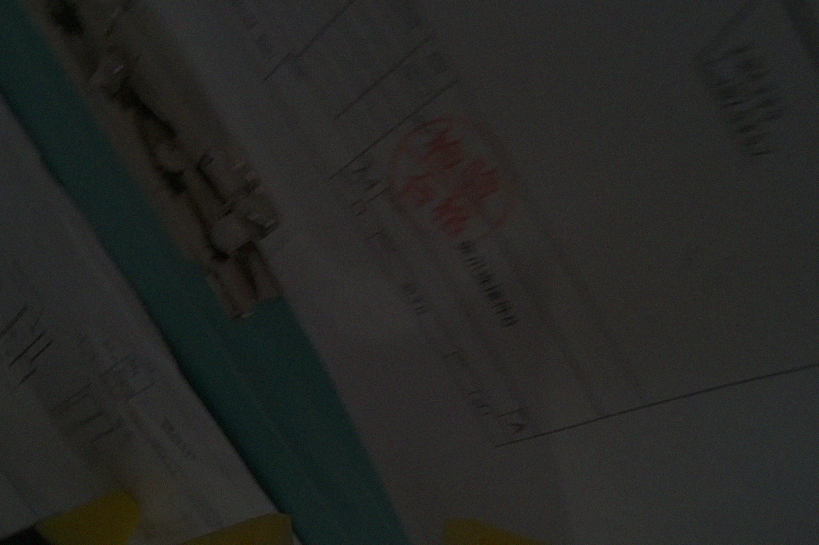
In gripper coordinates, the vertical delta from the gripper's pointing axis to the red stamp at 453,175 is 53 mm up.
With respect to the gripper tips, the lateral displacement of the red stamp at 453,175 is 16 mm right.
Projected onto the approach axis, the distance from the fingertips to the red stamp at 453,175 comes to 42 mm.
